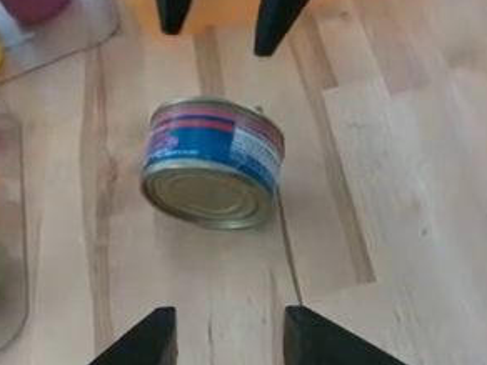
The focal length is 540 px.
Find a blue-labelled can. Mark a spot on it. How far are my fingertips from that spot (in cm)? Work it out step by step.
Where the fingertips would meet: at (233, 326), depth ~ 11.0 cm
Blue-labelled can: at (212, 164), depth ~ 28.8 cm
Forward = object depth - fingertip depth = 28.8 - 11.0 = 17.8 cm
Right of the fingertips ~ 0.6 cm
Down from the fingertips ~ -5.5 cm
Distance = sqrt(forward**2 + right**2 + down**2) = sqrt(17.8**2 + 0.6**2 + (-5.5)**2) = 18.6 cm
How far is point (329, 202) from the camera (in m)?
0.344
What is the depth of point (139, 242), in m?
0.370
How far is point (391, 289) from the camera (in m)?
0.304
